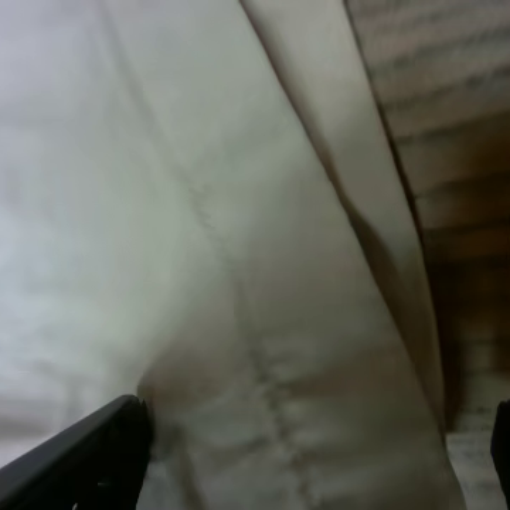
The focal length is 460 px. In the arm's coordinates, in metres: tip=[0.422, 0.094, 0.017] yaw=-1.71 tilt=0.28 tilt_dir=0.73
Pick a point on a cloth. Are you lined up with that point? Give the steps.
Cloth: pixel (115, 247)
Spot straight below the gripper: (340, 366)
Offset right in the image ≈ -0.063 m
Offset up in the image ≈ 0.027 m
Image right, in the arm's axes = (cos(yaw), sin(yaw)) = (cos(-1.71), sin(-1.71)) = (-0.139, -0.990)
Image up, in the arm's axes = (-sin(yaw), cos(yaw)) = (0.990, -0.139)
Move = offset right * image right + offset up * image up = -0.063 * (-0.139, -0.990) + 0.027 * (0.990, -0.139) = (0.035, 0.059) m
Target = tip + move = (0.422, 0.094) + (0.035, 0.059) = (0.457, 0.153) m
Length of the move = sqrt(0.035^2 + 0.059^2) = 0.069 m
Lined up (within 0.02 m)? 0.069 >= 0.02, so no
